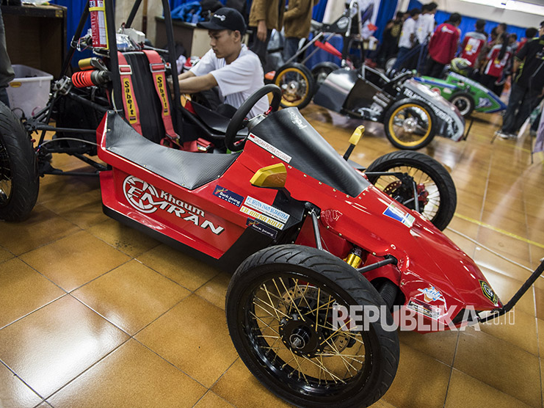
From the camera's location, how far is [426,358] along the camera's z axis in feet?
6.82

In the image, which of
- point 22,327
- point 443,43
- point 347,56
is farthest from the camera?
point 443,43

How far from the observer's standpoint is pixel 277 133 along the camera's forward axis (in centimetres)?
202

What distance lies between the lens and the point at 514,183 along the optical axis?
5346 mm

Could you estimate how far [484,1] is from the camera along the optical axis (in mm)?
17998

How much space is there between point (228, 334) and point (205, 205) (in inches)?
25.2

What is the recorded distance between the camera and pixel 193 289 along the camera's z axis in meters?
2.20

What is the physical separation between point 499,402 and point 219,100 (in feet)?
9.10

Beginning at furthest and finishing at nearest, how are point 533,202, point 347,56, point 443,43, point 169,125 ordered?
point 443,43 → point 347,56 → point 533,202 → point 169,125

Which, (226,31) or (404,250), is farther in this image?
(226,31)

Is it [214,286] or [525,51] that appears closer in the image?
[214,286]

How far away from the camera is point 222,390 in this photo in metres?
1.66

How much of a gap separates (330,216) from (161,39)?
18.7 feet

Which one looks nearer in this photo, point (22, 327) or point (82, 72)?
point (22, 327)

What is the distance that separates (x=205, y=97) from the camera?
3273mm

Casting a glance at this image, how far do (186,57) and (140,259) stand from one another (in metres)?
4.75

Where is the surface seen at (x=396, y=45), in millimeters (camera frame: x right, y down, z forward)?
(3967, -5069, 13064)

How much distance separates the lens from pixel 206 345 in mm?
1862

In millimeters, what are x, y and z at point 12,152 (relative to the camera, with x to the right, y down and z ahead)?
(-1383, -275, 2103)

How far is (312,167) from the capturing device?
2.02 metres

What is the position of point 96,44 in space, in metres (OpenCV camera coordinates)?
(-1.02, -0.93, 2.31)

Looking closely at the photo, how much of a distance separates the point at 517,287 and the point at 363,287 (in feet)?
6.81

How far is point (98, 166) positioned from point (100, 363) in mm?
1430
